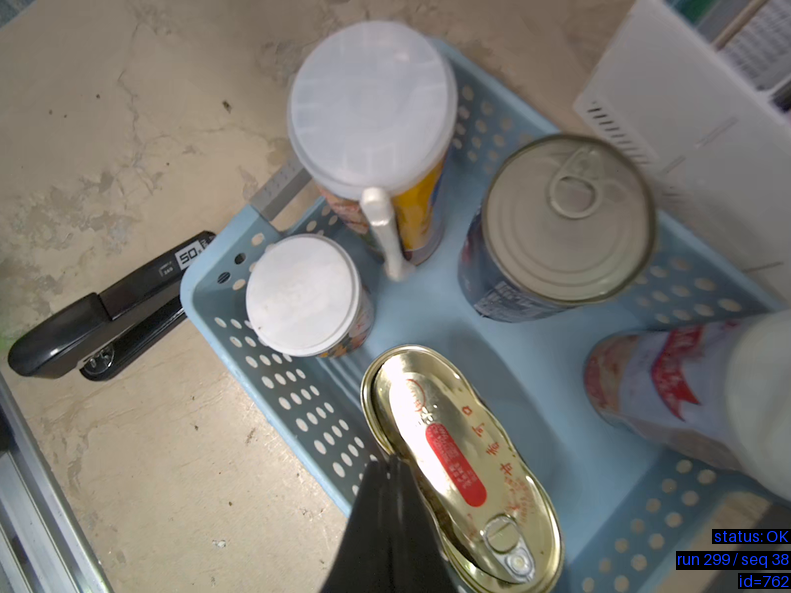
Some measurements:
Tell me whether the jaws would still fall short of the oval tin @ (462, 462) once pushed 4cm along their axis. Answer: Yes.
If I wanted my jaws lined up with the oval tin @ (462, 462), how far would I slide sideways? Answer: Right by 4.2cm.
